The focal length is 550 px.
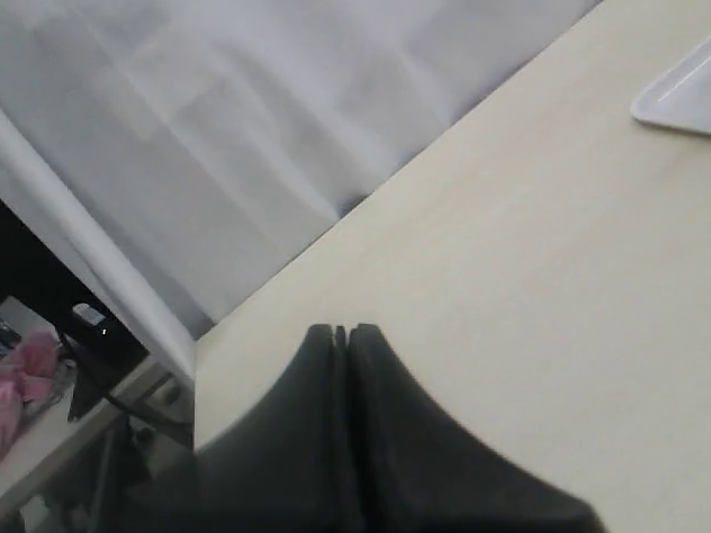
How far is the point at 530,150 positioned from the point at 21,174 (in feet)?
1.558

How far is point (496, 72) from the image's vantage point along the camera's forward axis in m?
0.664

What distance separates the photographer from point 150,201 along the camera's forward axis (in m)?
0.583

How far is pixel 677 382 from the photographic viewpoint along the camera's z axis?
279 mm

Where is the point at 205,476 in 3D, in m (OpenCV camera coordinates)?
(-0.016, 0.023, 0.061)

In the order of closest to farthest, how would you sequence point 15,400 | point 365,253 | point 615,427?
1. point 615,427
2. point 365,253
3. point 15,400

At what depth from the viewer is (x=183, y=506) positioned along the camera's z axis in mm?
53

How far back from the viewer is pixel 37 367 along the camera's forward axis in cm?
88.2

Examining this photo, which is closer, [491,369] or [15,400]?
[491,369]

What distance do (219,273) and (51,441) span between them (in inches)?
13.74

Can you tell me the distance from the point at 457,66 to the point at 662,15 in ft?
0.692

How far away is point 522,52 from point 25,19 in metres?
0.530

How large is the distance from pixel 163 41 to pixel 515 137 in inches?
14.25

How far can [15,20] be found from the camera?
496 mm

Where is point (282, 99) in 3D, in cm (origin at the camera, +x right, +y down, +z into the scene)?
(-7.8, -18.0, 59.1)

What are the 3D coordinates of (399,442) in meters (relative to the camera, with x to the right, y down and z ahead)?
(0.006, 0.023, 0.073)

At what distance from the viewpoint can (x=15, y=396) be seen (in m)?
0.841

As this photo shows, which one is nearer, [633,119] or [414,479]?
[414,479]

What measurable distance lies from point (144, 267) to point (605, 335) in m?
0.477

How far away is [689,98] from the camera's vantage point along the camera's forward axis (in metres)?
0.429

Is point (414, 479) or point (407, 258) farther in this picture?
point (407, 258)

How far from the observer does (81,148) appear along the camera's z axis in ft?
1.788

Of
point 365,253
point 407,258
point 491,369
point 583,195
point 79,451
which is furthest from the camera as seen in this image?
point 79,451
